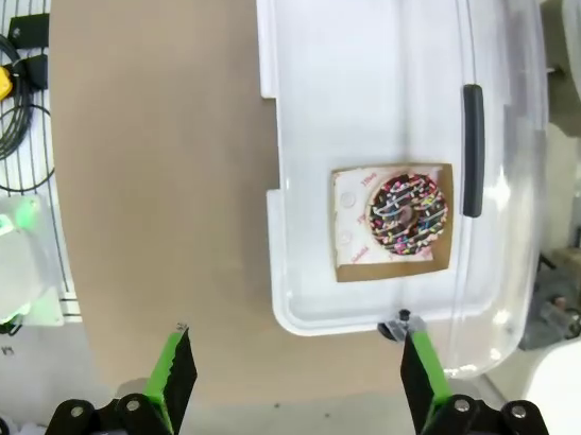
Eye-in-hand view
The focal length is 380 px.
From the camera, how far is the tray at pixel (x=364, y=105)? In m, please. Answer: ~0.416 metres
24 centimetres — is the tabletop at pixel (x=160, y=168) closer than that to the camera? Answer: nope
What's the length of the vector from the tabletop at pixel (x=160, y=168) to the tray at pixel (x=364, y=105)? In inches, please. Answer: ~9.4 inches
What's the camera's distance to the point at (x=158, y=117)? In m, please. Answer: ~0.404 metres
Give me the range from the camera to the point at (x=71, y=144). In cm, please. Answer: ~39.9 centimetres
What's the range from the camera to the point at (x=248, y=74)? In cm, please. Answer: ~40.3 centimetres
